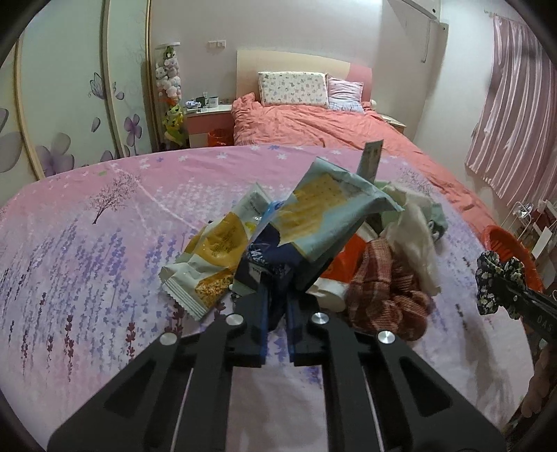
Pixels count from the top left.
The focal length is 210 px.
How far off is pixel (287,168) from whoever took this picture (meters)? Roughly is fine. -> 0.35
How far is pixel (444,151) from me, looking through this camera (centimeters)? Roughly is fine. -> 205
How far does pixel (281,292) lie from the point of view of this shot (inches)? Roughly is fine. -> 4
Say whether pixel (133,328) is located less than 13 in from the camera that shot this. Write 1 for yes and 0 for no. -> 1
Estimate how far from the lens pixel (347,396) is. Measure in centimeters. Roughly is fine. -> 4
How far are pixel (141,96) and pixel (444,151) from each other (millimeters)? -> 3496
